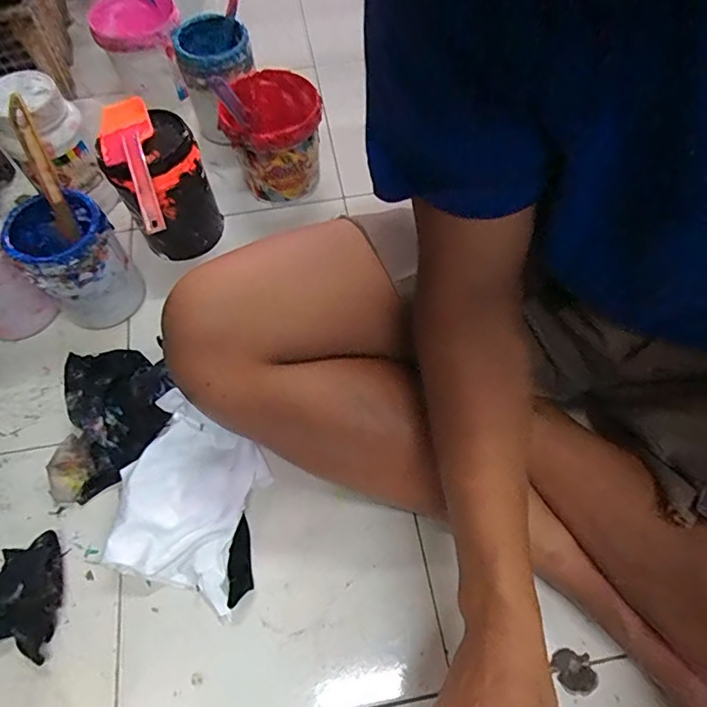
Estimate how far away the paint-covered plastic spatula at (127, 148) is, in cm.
54.6
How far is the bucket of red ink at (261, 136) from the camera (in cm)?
68.8
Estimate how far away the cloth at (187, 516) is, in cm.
52.4
